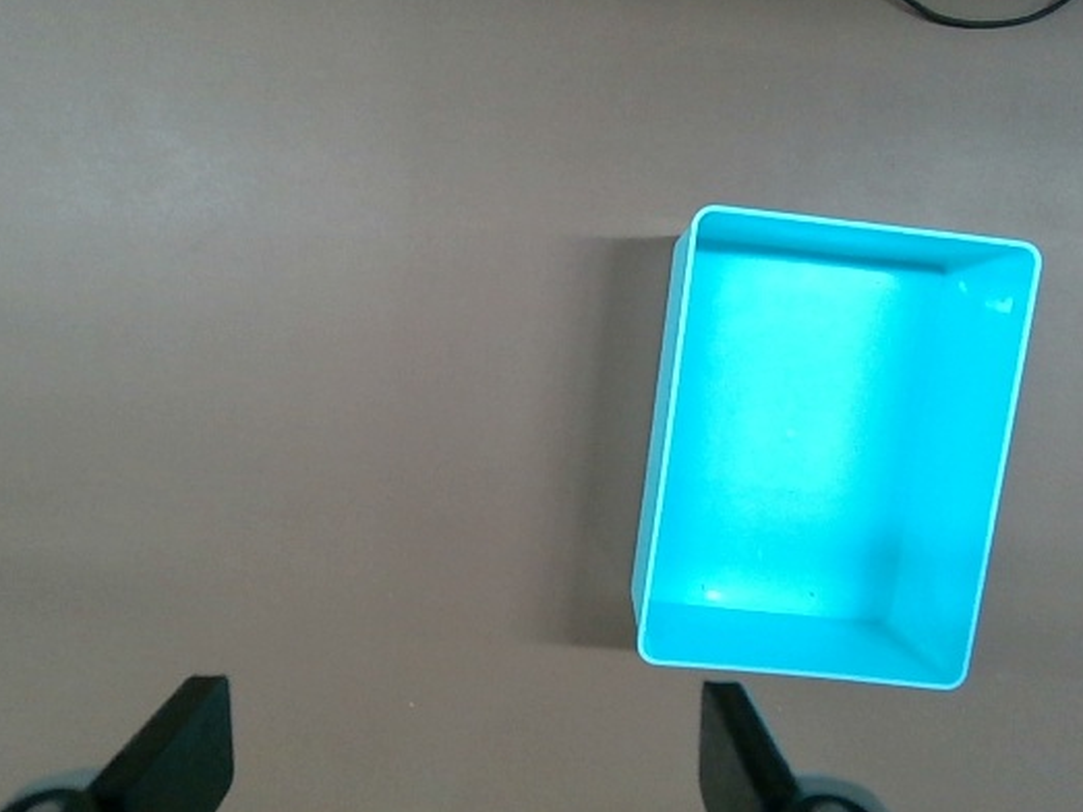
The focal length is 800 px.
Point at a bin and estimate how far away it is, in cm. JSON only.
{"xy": [814, 641], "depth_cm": 62.4}
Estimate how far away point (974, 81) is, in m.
0.62
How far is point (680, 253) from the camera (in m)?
0.60
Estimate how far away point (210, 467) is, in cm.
64.6
